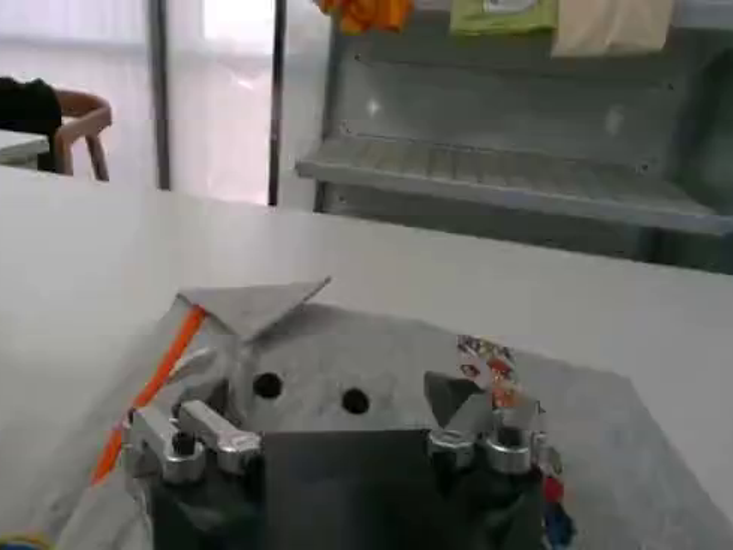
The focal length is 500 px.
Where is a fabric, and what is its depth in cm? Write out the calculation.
Location: (606, 27)
Edge pixels: (558, 28), (667, 28)
Apparent span = 667 - 558 = 109 px
Physical span ≈ 18.3 cm
Depth = focal length · physical span / apparent span = 500 · 18.3 / 109 = 83.9 cm
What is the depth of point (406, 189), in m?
1.08
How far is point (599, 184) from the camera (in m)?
1.12
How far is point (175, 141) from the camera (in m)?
1.87
